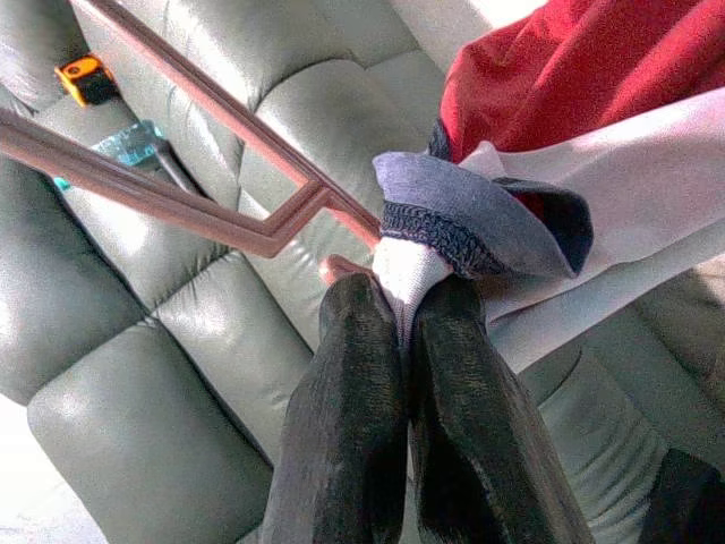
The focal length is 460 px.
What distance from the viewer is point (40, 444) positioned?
3.300 feet

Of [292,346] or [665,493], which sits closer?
[665,493]

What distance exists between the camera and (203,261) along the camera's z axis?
3.351 ft

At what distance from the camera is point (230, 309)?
3.220 ft

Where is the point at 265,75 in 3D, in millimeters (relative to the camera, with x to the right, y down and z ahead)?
(-137, -271, 622)

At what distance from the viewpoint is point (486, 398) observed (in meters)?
0.060

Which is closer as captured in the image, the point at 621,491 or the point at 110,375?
the point at 621,491

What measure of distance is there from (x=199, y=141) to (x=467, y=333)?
2.789 feet

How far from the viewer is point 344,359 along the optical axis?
0.065 m

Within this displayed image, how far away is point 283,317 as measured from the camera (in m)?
0.976

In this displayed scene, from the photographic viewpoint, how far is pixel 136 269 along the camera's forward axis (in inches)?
40.19

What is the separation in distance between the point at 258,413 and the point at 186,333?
242mm

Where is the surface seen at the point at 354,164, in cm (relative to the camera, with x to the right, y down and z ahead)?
(-1.4, -14.0, 59.1)

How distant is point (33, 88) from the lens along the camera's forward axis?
1067 millimetres

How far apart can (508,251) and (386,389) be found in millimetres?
36

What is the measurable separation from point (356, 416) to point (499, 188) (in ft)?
0.156

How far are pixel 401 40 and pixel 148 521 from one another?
1060mm

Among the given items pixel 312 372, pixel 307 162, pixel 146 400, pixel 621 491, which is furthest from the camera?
pixel 146 400

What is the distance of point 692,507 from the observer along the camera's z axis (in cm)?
53.5

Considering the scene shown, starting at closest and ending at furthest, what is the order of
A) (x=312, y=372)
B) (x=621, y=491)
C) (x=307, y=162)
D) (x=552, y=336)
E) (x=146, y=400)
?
(x=312, y=372) < (x=552, y=336) < (x=307, y=162) < (x=621, y=491) < (x=146, y=400)

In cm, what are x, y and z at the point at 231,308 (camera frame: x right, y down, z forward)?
(-28.9, 8.0, 98.1)

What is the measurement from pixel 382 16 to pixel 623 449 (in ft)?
2.567

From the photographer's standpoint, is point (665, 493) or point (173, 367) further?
point (173, 367)
